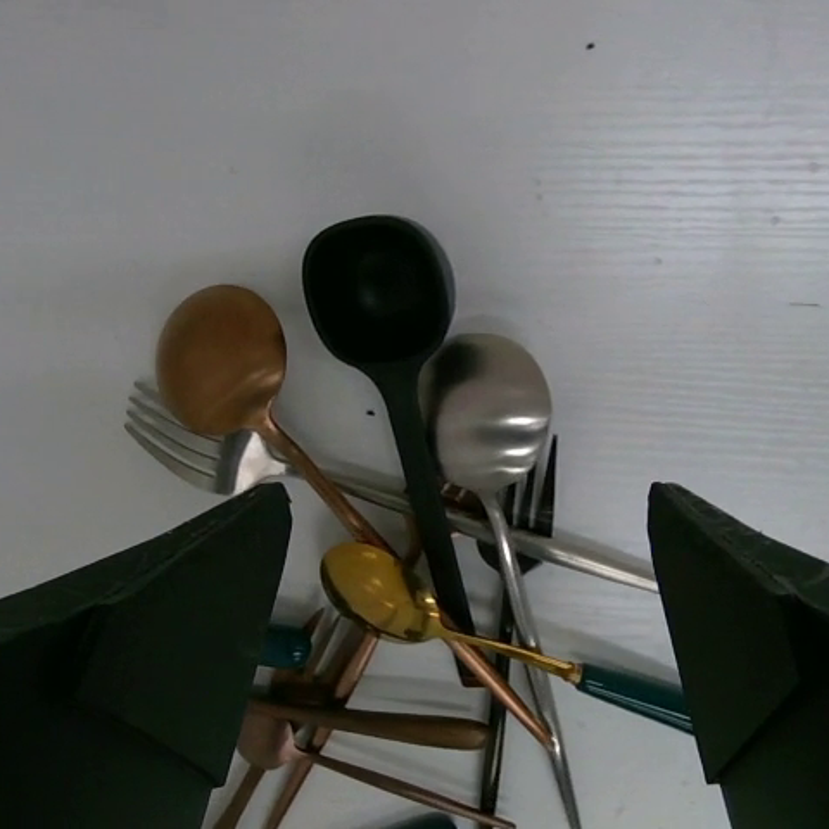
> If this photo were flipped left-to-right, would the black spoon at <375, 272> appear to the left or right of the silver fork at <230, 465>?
Left
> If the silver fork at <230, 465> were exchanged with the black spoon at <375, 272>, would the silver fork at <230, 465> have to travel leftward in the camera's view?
No
